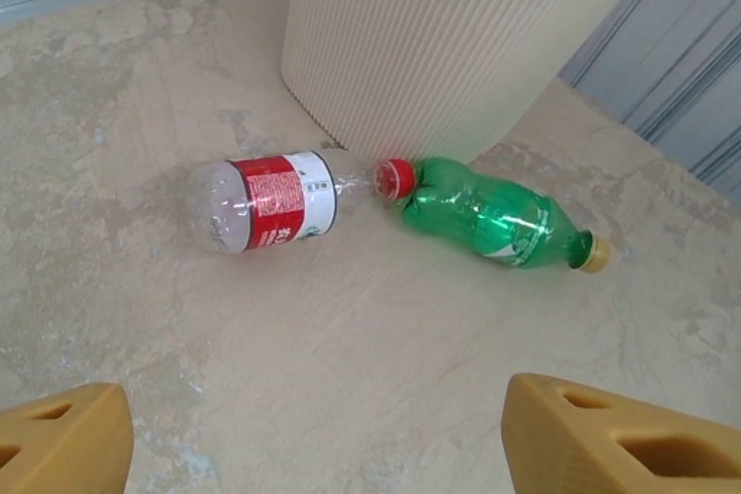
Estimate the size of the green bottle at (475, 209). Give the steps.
Physical span ≈ 18.9 cm
Endpoints: (378, 172), (607, 261)
Apparent span = √((607 − 378)² + (261 − 172)²) = 246 px
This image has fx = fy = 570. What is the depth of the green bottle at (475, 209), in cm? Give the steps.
Distance from the camera = focal length × physical span / apparent span = 570 × 18.9 / 246 = 43.8 cm
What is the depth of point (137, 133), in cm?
45.2
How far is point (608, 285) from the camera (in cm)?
47.0
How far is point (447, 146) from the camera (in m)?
0.466
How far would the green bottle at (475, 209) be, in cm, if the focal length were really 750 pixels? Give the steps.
Distance from the camera = focal length × physical span / apparent span = 750 × 18.9 / 246 = 57.6 cm
